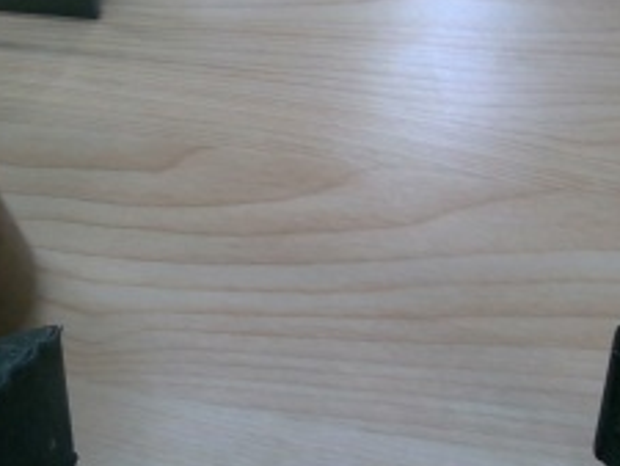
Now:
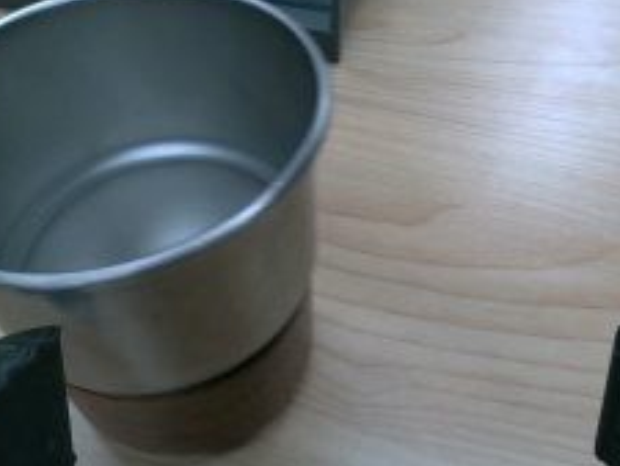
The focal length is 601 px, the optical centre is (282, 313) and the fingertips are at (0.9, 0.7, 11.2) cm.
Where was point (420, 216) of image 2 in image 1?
[169, 161]
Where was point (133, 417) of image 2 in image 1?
out of view
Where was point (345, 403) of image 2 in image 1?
[78, 355]
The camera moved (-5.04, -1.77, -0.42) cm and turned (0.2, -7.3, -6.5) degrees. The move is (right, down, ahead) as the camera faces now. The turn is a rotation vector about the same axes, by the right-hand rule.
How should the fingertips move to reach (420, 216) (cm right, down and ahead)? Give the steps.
In image 1: (169, 161)
Lens distortion: small
Corrected for the turn = (169, 161) rotated by (-0.2, 7.3, 6.5) degrees = (264, 158)
Disparity in x = 264 - 420 = -156 px
Pixels from centre = 264 - 282 = -18 px
Depth = (focal length * move right - pixels from centre * move ahead) / disparity = (601 * (-5.04) - (-18) * (-0.42)) / (-156) = (-3029.04 - 7.56) / (-156) = -3036.6 / (-156) = 19.5 cm
Right of the camera = (x - centre x) * depth / focal length = (420 - 282) * 19.5 / 601 = 4.5 cm
Down from the camera = (y - centre y) * depth / focal length = (216 - 313) * 19.5 / 601 = -3.1 cm
From the fingertips = (right, down, depth) - fingertips = (4.5, -3.1, 19.5) - (0.9, 0.7, 11.2) = (3.6, -3.8, 8.3) cm
Between the fingers? no
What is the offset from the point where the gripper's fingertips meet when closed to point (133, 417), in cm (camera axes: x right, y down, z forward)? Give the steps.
In image 1: out of view, so can't triangulate
Depth ≈ 13.0 cm
Right of the camera = (x - centre x) * depth / focal length = (133 - 282) * 13.0 / 601 = -3.2 cm
Down from the camera = (y - centre y) * depth / focal length = (417 - 313) * 13.0 / 601 = 2.2 cm
From the fingertips = (right, down, depth) - fingertips = (-3.2, 2.2, 13.0) - (0.9, 0.7, 11.2) = (-4.1, 1.5, 1.8) cm
Between the fingers? no
